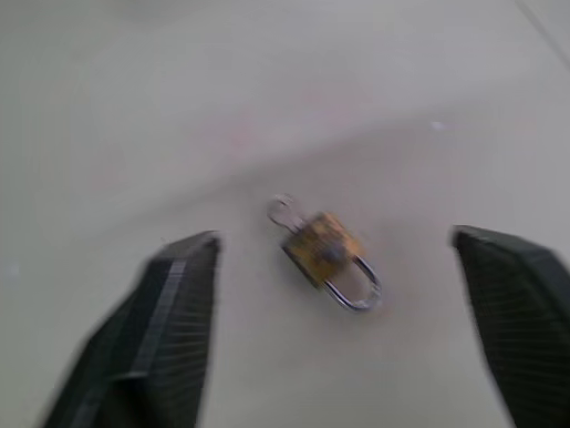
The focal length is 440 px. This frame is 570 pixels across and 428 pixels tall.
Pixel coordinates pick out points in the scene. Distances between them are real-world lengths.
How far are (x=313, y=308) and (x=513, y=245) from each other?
85 mm

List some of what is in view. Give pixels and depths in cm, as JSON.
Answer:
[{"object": "padlock", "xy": [329, 254], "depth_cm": 15.5}]

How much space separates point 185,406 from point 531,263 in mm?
62

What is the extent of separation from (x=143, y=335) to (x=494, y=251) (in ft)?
0.208

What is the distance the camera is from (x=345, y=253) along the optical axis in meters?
0.156

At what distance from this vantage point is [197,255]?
8.3 centimetres

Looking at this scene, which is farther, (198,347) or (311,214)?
(311,214)

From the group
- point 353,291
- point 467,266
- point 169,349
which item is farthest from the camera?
point 353,291

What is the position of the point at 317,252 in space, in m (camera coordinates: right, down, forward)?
(0.012, 0.014, 0.156)

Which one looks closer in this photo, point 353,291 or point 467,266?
point 467,266

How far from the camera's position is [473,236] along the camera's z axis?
91 millimetres

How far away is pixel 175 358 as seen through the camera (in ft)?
0.220

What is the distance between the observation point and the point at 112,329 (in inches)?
2.55

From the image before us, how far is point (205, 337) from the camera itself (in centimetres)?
8.3

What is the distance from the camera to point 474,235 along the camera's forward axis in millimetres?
91

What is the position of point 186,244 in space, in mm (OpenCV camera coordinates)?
(-20, 6, 89)

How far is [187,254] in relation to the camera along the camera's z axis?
0.079 metres

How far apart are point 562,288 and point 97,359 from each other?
7.0cm
